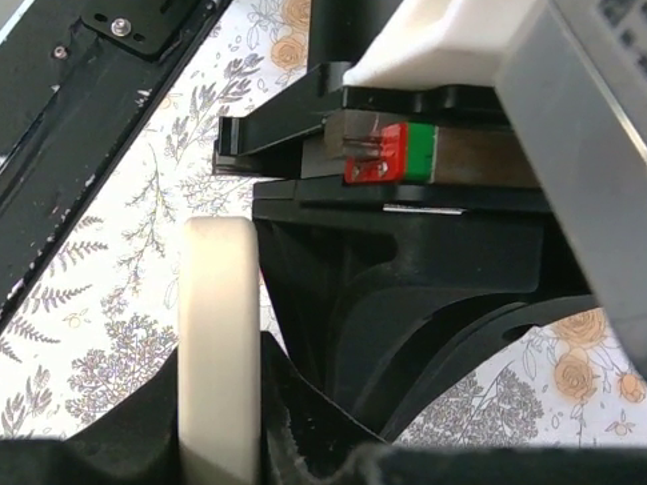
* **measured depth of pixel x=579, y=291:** 105 mm
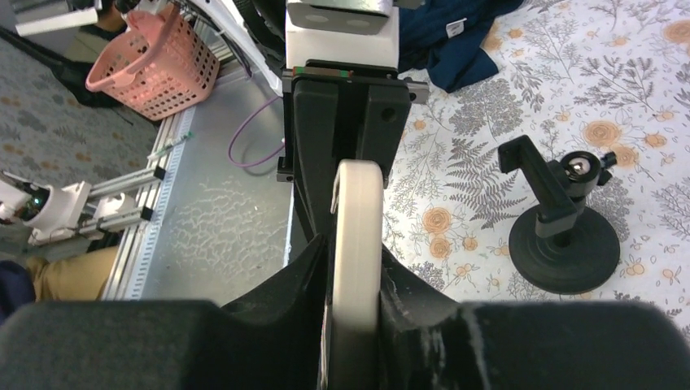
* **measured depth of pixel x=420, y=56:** 619 mm
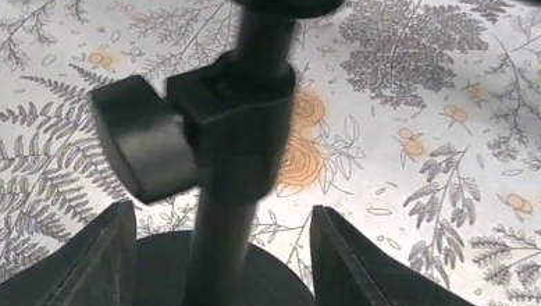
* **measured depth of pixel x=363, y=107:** 360 mm
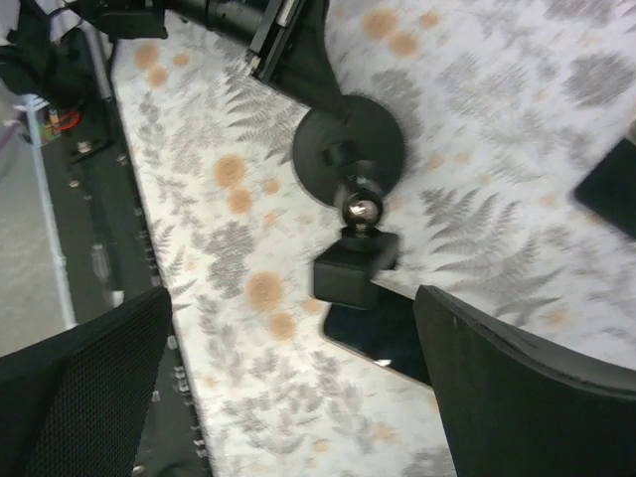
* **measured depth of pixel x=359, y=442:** 403 mm
